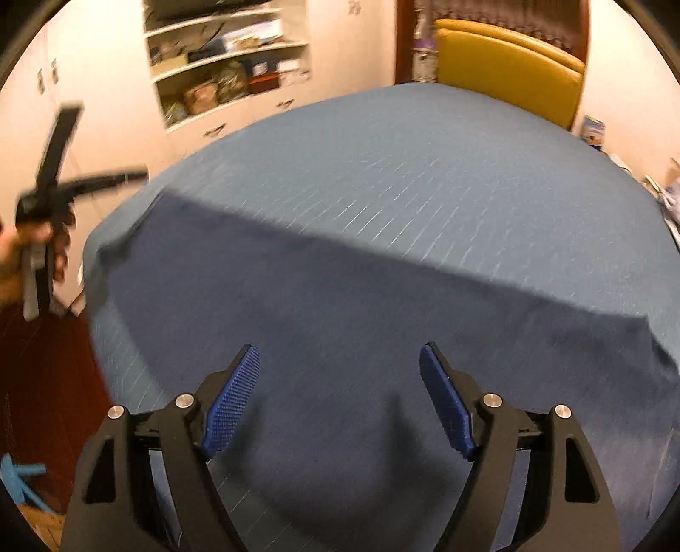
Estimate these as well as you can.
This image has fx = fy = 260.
[request] Between the shelves at pixel 238,80 and the surface at 309,123, which is at greater depth?
A. the shelves at pixel 238,80 B. the surface at 309,123
[reply] A. the shelves at pixel 238,80
[request] Camera distance of the surface at 242,494?
A. 38 cm B. 22 cm C. 7 cm D. 13 cm
[reply] D. 13 cm
[request] Between the surface at 121,315 and the surface at 359,473, what's closest to the camera?
A. the surface at 359,473 B. the surface at 121,315
[reply] A. the surface at 359,473
[request] Tell me: the surface at 514,260 or the surface at 225,469, which is nearer the camera?
A. the surface at 514,260 B. the surface at 225,469
[reply] B. the surface at 225,469
[request] If you stretched a string from the shelves at pixel 238,80 straight to the surface at 359,473, how long would it be?
A. 99 cm B. 160 cm C. 260 cm
[reply] B. 160 cm
